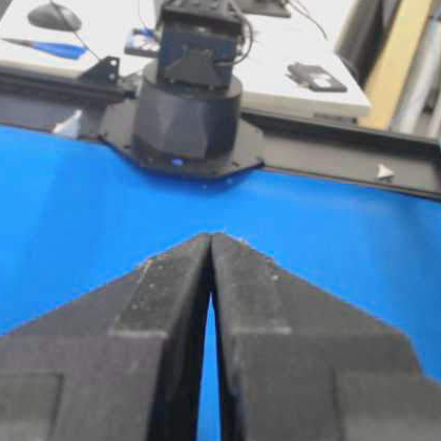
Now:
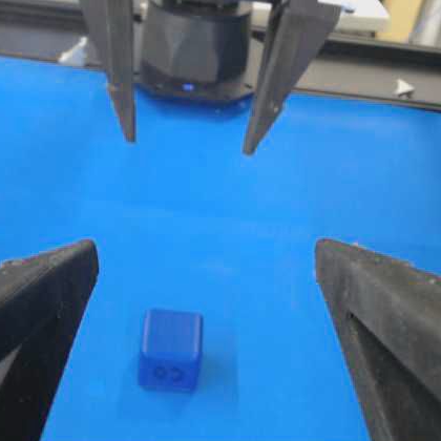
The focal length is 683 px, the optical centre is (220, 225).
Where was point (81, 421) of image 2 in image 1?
out of view
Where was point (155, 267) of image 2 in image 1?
hidden
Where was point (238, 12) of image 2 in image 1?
[229, 93]
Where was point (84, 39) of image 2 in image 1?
[79, 112]
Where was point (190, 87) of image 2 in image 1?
[179, 162]
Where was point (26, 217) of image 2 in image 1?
[13, 281]
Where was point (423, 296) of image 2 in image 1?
on the gripper
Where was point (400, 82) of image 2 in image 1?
[381, 167]
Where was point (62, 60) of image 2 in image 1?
[56, 131]
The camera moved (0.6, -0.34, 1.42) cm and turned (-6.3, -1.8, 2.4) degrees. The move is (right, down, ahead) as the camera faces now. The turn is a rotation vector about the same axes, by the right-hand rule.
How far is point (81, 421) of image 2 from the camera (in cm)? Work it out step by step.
Match in image 1: out of view, so can't triangulate
Depth ≈ 43.3 cm
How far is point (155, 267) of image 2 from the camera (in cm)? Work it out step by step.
Match in image 1: hidden, so can't triangulate
Depth ≈ 55.1 cm
